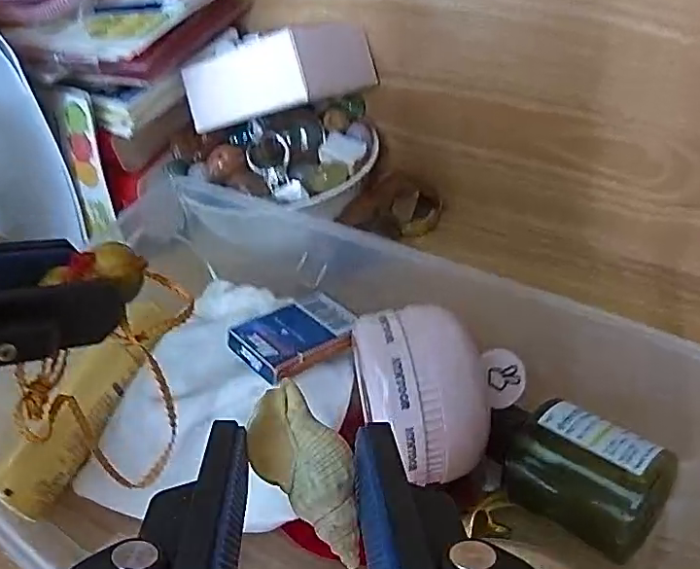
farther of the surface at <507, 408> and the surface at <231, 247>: the surface at <231, 247>
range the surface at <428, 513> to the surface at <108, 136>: 25.7 centimetres
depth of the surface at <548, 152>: 29.8 centimetres
